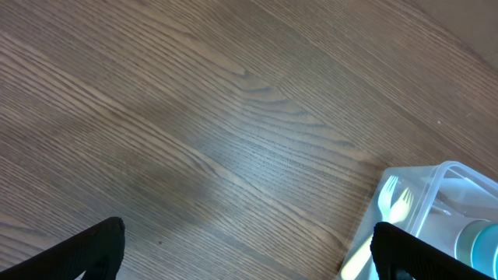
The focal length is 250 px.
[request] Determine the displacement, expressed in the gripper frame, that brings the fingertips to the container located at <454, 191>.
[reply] 274 mm right, then 137 mm down, then 202 mm forward
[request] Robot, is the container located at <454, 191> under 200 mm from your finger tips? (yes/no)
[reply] No
